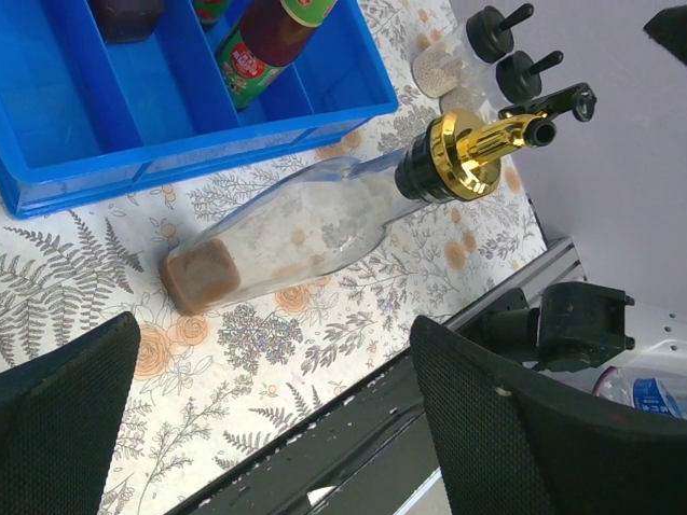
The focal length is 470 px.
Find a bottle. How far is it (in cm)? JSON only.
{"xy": [313, 223], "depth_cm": 22.4}
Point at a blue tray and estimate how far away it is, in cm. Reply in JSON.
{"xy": [110, 119], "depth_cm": 34.1}
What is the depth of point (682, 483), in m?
0.053
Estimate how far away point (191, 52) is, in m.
0.382
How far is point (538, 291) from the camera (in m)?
0.676
